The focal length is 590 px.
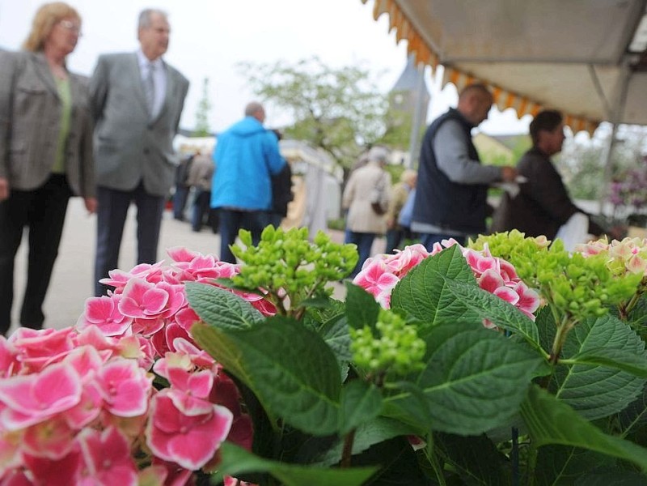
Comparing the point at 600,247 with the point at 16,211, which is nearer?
the point at 600,247

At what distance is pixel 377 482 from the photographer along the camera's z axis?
1.53 ft

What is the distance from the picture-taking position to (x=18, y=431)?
1.20 ft

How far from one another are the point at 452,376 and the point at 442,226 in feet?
10.9

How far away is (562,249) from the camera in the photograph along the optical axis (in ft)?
1.77

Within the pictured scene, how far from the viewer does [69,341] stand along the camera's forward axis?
0.47 metres

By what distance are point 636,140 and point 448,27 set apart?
20.5 meters

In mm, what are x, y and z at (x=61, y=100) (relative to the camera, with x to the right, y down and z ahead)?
(-1445, -784, 3268)

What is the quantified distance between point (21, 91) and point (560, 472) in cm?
332

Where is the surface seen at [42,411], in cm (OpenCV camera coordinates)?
(-17, 10, 36)

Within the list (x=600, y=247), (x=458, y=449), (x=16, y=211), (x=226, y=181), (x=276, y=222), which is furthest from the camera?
(x=276, y=222)

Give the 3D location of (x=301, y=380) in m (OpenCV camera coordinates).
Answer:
(-0.01, 0.08, 0.36)

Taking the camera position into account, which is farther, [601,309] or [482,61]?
[482,61]

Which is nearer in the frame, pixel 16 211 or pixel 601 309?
pixel 601 309

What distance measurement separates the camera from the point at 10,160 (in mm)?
3104

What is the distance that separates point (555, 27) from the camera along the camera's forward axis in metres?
4.88

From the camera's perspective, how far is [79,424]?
368mm

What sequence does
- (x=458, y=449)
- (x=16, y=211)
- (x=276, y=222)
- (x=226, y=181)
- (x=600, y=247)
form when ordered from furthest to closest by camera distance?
1. (x=276, y=222)
2. (x=226, y=181)
3. (x=16, y=211)
4. (x=600, y=247)
5. (x=458, y=449)

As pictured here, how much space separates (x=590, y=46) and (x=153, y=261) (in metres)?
4.24

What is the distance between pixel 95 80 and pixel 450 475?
11.5ft

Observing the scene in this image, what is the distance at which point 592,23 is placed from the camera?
4812mm

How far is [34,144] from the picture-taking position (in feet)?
10.3

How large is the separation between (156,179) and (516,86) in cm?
425
